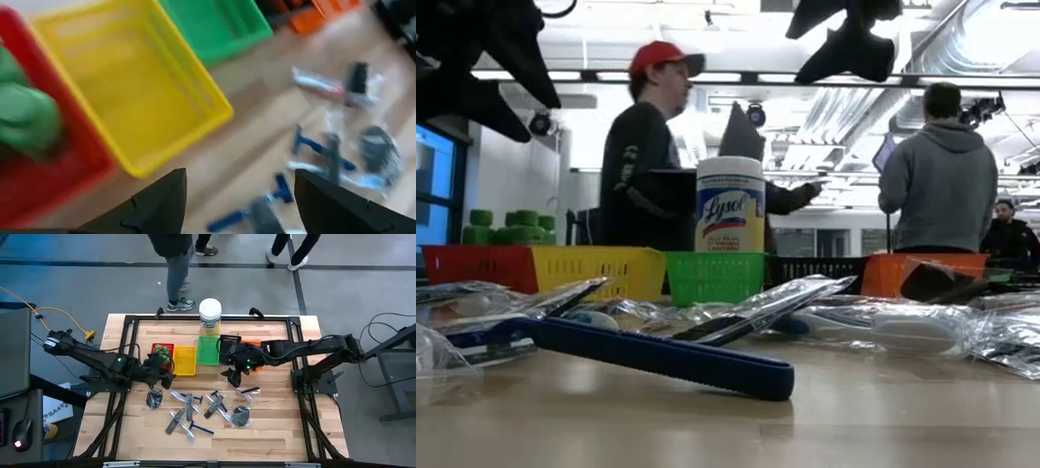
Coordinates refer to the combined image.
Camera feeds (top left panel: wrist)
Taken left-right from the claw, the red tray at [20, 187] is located 17 centimeters left.
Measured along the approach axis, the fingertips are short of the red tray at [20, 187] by 8 centimeters.
